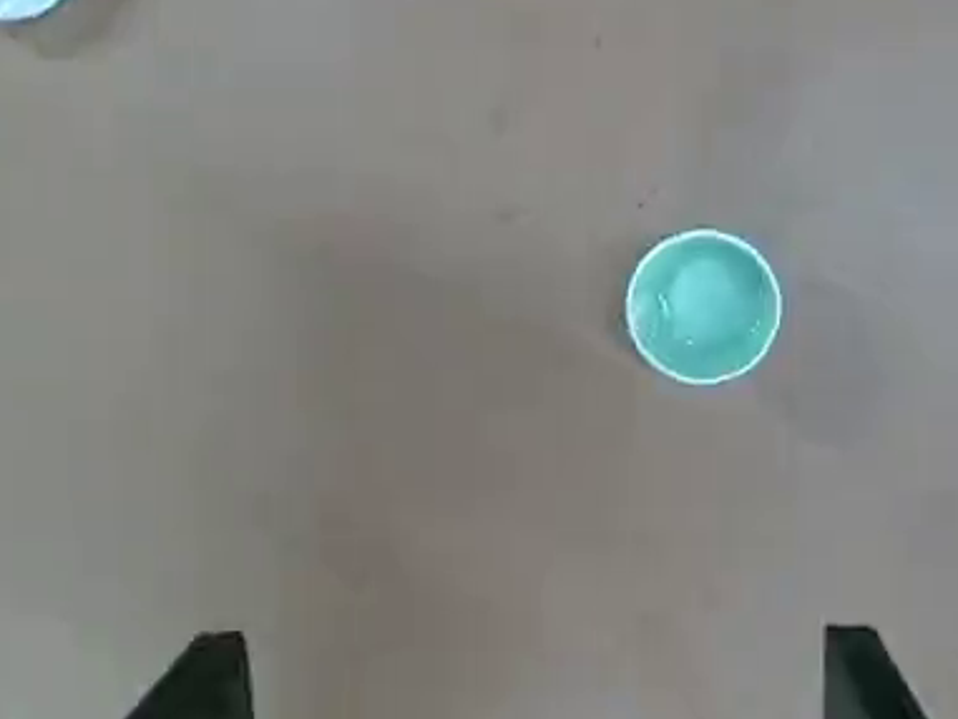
1. tool tip to the small pale mint-green cup at (705, 295), in tool frame
Report lengths in centimeters.
6.8 centimetres to the right / 0.6 centimetres up / 41.3 centimetres forward
